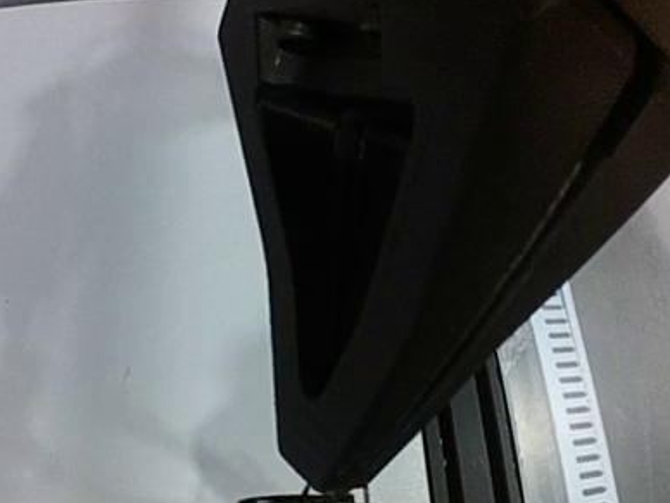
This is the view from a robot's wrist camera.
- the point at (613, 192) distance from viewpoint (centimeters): 7.0
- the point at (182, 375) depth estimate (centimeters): 33.9
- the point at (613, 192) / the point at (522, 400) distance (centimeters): 31.8
